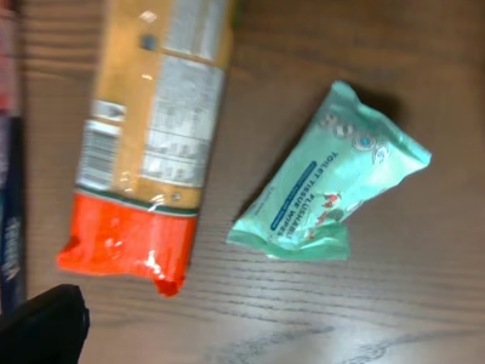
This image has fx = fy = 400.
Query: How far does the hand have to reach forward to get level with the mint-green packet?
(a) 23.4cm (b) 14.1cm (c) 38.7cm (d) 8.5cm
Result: b
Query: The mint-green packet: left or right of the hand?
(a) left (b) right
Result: b
